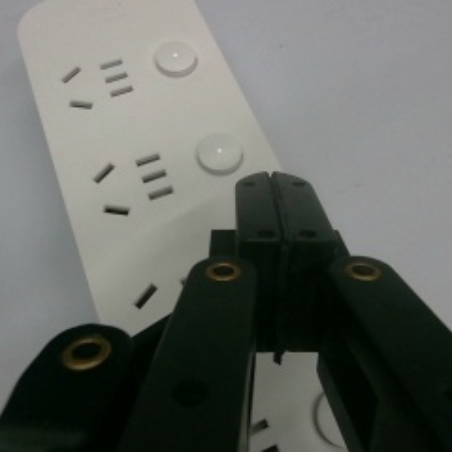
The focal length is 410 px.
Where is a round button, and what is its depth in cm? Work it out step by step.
Location: (219, 153)
Edge pixels: (196, 154), (242, 154)
Apparent span = 242 − 196 = 46 px
Physical span ≈ 1.4 cm
Depth = focal length × physical span / apparent span = 410 × 1.4 / 46 = 12.5 cm
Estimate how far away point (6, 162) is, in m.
0.164
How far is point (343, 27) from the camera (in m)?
0.199
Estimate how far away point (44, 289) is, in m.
0.144
